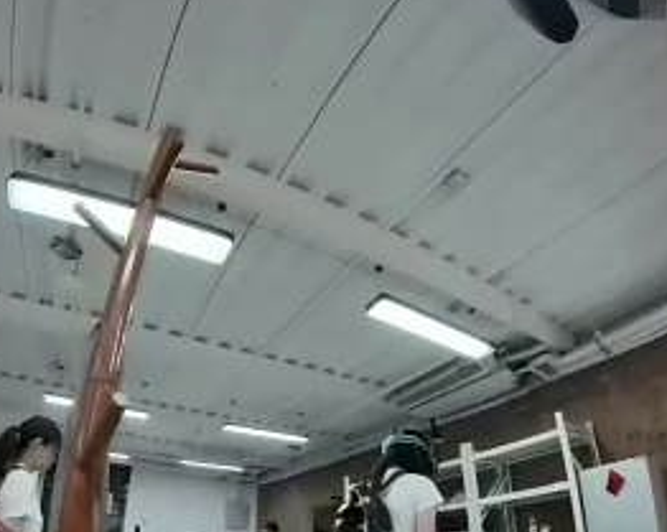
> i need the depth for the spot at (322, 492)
4.54 m, roughly.
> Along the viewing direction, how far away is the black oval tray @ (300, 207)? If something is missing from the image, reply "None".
None
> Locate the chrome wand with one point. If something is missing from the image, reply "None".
None
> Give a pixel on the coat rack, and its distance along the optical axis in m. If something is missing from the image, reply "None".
(105, 426), 0.27 m
